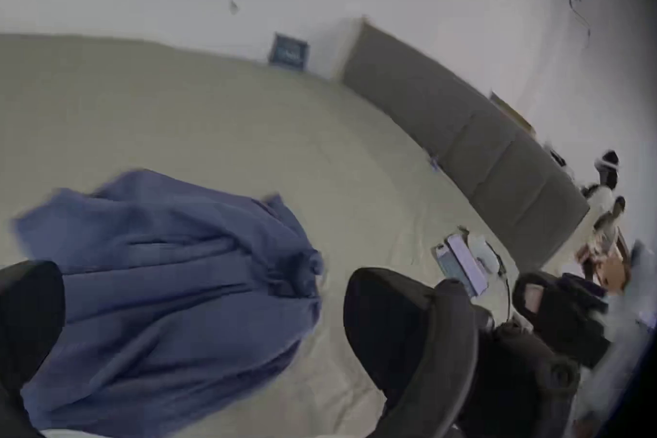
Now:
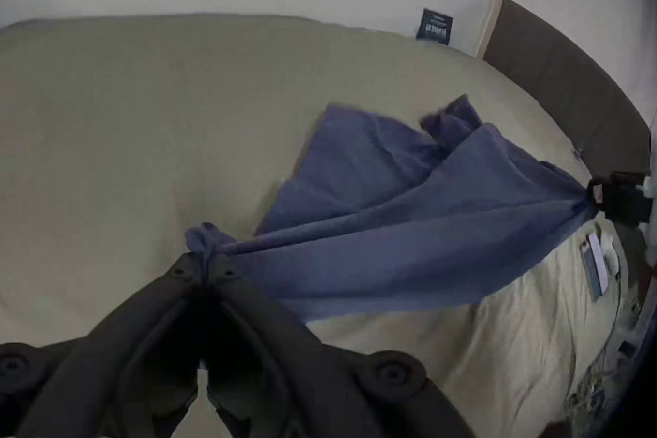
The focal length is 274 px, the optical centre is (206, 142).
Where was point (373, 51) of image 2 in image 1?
[205, 72]
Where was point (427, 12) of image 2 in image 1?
[279, 38]
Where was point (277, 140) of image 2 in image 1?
[60, 144]
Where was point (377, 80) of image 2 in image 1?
[191, 97]
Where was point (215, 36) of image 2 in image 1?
[56, 56]
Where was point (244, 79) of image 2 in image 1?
[58, 94]
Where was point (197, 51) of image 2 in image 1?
[33, 69]
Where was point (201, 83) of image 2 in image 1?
[21, 97]
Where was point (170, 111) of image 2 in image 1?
out of view
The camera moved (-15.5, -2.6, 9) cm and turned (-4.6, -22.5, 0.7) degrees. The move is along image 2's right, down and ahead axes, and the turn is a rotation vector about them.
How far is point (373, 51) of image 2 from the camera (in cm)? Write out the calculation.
Match in image 1: (205, 72)
Lens distortion: too large to triangulate
Depth: about 62.4 cm
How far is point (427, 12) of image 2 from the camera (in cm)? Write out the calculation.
Match in image 1: (279, 38)
Lens distortion: too large to triangulate
Depth: about 75.5 cm
